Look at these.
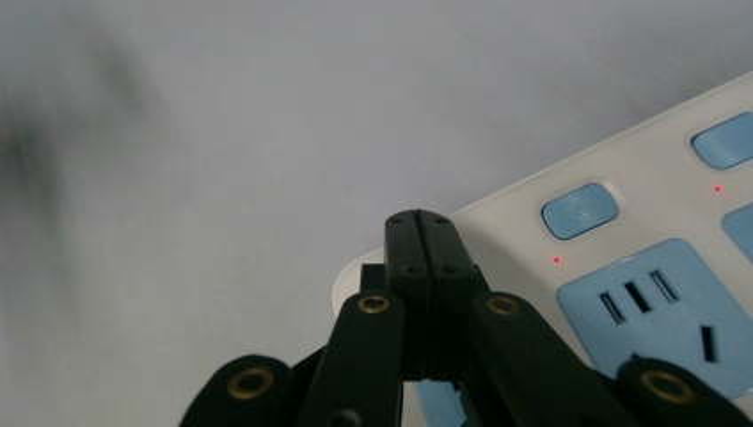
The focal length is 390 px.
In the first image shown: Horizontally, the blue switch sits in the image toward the right.
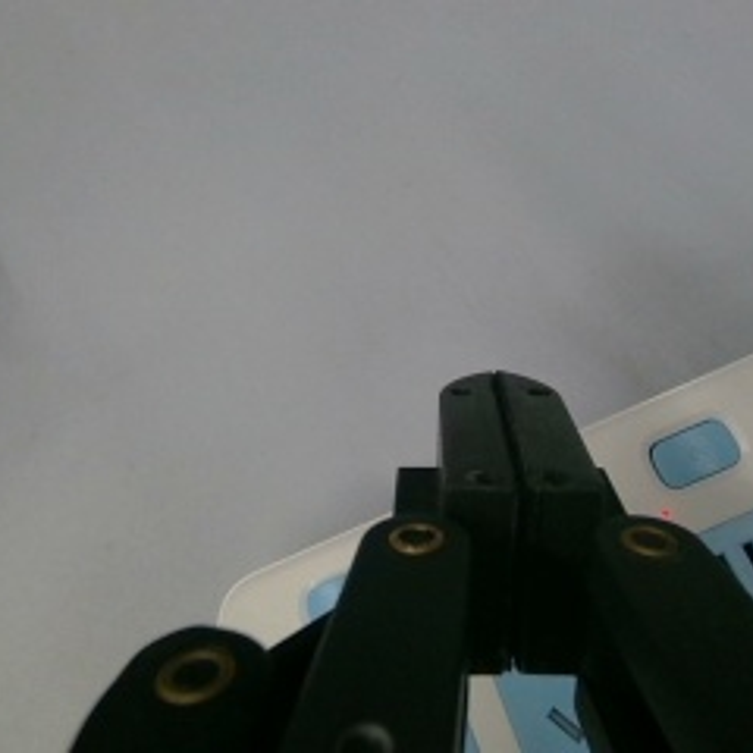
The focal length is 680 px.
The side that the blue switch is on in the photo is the right.
